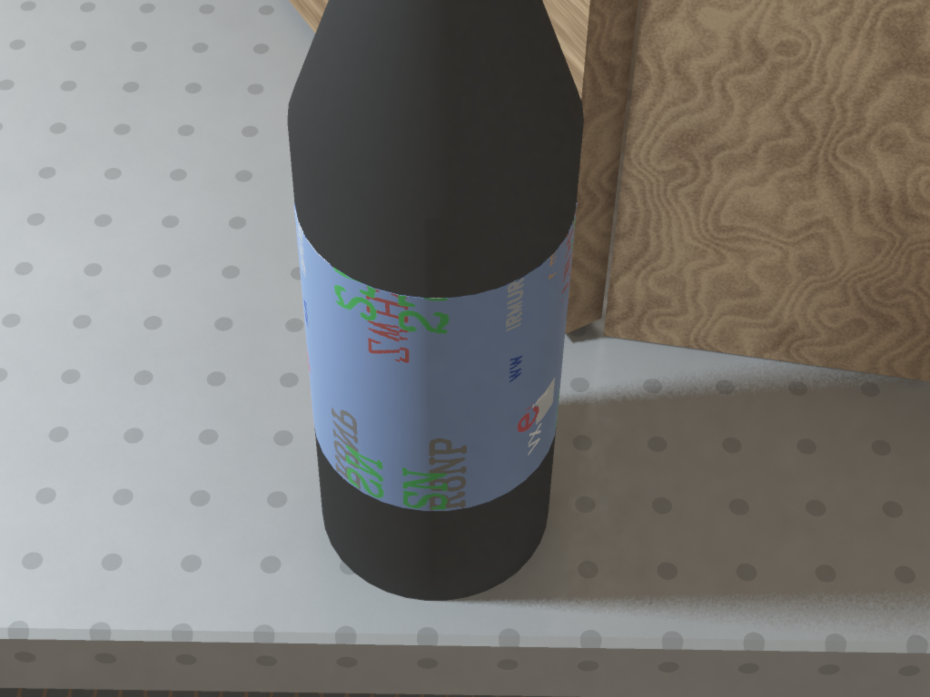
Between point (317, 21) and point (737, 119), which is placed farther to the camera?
point (317, 21)

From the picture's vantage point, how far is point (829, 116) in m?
0.41

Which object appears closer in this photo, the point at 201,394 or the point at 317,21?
the point at 201,394

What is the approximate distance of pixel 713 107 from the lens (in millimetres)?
413

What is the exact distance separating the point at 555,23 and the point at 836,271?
10.5cm

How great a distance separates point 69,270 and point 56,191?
0.114 ft

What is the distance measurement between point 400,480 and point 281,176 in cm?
16.6

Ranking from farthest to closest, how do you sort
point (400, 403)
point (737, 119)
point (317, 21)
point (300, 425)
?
1. point (317, 21)
2. point (300, 425)
3. point (737, 119)
4. point (400, 403)

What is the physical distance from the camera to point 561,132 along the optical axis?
0.33m

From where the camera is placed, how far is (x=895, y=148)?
0.41 metres

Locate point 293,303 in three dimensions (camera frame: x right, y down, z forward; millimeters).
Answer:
(-50, -13, 491)

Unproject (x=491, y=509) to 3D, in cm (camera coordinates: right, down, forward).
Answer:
(0.6, 3.8, 40.2)

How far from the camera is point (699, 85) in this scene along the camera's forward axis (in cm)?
40.9

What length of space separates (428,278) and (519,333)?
31 millimetres

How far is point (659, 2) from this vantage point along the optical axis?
0.39 m

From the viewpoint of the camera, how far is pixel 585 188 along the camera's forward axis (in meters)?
0.44

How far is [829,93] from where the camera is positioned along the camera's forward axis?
0.40 metres

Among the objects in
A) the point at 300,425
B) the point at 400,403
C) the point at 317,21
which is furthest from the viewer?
the point at 317,21

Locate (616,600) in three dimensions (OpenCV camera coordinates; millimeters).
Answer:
(38, 64, 428)

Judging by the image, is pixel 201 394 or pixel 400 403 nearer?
pixel 400 403

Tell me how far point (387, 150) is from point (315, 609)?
0.15m

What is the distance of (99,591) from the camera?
42.8cm

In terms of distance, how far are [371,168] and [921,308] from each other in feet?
0.64
